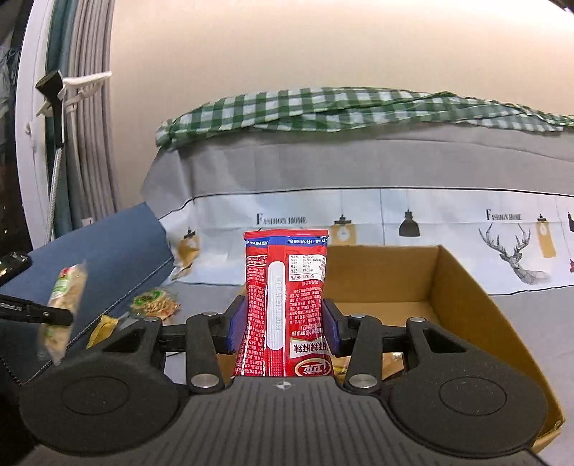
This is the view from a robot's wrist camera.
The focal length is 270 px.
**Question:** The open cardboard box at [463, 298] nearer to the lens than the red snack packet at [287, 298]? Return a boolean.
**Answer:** False

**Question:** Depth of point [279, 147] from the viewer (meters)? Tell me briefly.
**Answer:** Point [279, 147] appears at a camera distance of 0.659 meters.

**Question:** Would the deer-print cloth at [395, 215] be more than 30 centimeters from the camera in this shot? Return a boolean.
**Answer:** True

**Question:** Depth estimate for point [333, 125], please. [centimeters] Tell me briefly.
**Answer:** From the lens, point [333, 125] is about 61.3 centimeters away.

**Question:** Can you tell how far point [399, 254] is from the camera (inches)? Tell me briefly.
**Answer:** Point [399, 254] appears at a camera distance of 15.3 inches.

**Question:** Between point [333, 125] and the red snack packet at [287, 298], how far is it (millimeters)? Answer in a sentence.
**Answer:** The actual distance between the red snack packet at [287, 298] and point [333, 125] is close to 573 millimeters.

